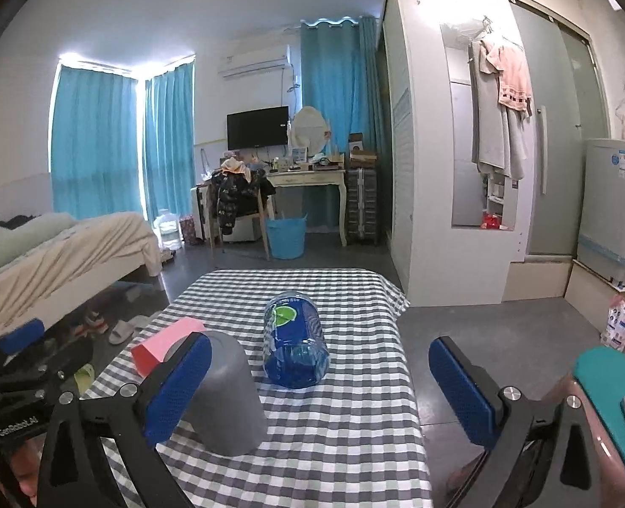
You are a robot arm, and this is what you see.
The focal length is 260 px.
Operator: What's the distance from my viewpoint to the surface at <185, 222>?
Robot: From the lens, the surface at <185, 222> is about 2.81 m away.
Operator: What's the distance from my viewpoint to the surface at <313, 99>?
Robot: From the lens, the surface at <313, 99> is about 2.50 m away.
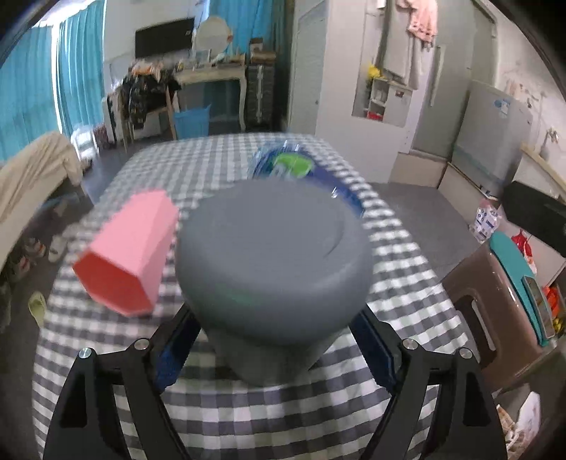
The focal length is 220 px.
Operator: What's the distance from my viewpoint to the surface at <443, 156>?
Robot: From the lens, the surface at <443, 156> is about 1.29 m away.
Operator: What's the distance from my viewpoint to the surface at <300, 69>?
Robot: From the lens, the surface at <300, 69> is about 1.23 m away.
